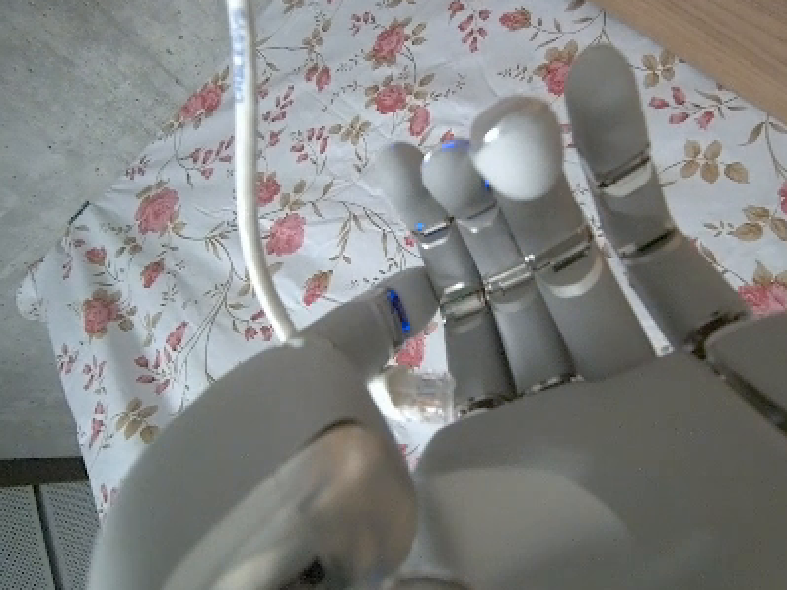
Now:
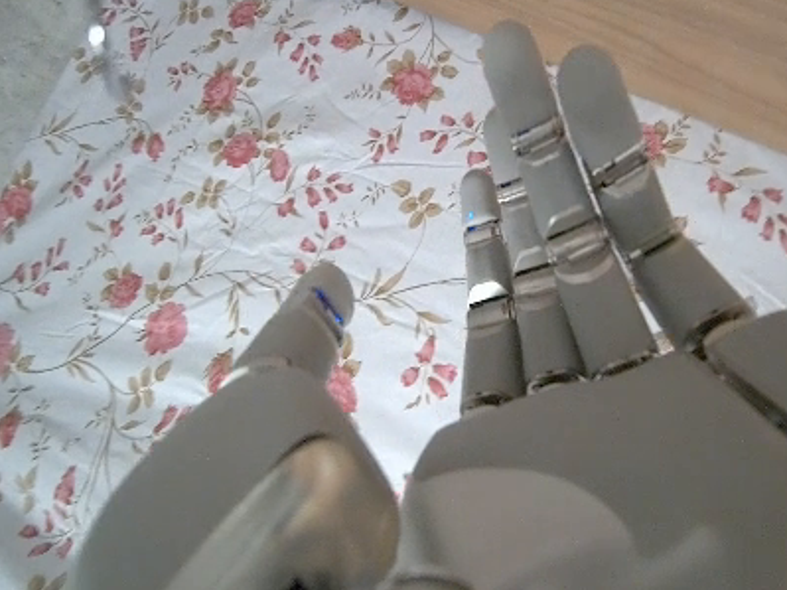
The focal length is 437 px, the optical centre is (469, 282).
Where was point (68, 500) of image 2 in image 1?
[174, 347]
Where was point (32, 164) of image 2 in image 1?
[229, 71]
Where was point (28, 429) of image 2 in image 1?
[165, 279]
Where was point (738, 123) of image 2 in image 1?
out of view
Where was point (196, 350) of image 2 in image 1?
[304, 262]
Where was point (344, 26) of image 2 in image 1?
[516, 7]
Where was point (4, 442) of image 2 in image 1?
[147, 284]
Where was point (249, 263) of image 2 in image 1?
[368, 201]
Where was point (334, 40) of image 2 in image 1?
[502, 18]
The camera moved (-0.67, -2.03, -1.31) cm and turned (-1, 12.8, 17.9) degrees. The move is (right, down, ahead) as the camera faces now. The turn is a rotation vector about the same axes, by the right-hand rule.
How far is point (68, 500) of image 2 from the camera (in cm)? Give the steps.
Same point in image 1: (174, 347)
Lens distortion: small, but non-square pixels can throw off triangulation
Depth: about 47.8 cm
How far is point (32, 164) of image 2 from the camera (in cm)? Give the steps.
Same point in image 1: (229, 71)
Lens distortion: small, but non-square pixels can throw off triangulation
Depth: about 63.7 cm
